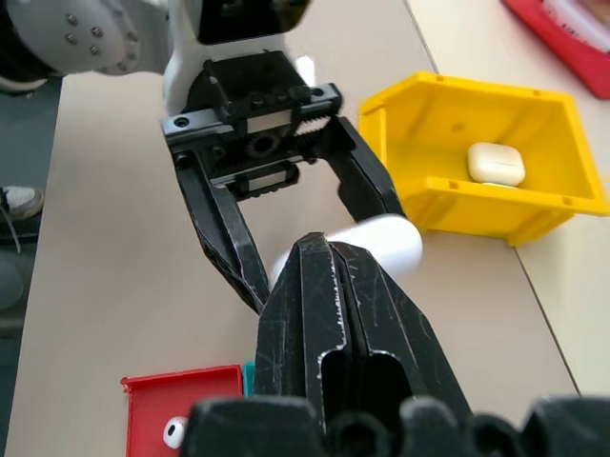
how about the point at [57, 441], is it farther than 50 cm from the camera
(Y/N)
N
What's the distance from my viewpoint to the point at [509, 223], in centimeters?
30.7
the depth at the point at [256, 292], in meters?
0.129
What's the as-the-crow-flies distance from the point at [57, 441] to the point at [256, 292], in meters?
0.193
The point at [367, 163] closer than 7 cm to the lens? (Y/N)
N
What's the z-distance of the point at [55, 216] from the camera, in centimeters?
28.4
